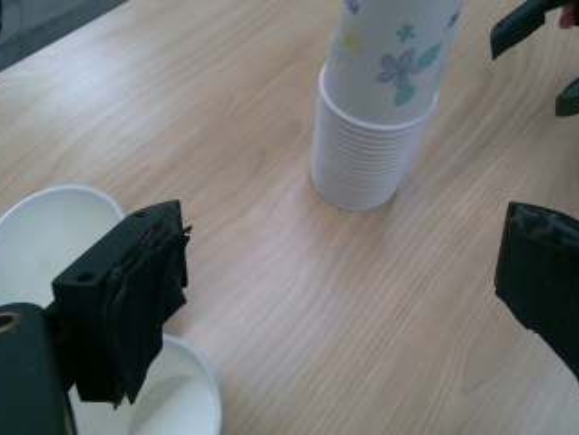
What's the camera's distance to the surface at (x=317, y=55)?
15.3 inches

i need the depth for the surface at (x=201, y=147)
13.1 inches

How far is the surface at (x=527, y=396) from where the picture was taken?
9.5 inches

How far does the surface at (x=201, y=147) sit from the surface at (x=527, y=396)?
11.7 inches

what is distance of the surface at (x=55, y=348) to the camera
2.4 inches

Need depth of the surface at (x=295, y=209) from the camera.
12.0 inches

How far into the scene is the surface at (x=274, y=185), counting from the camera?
12.4 inches

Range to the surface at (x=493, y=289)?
10.8 inches

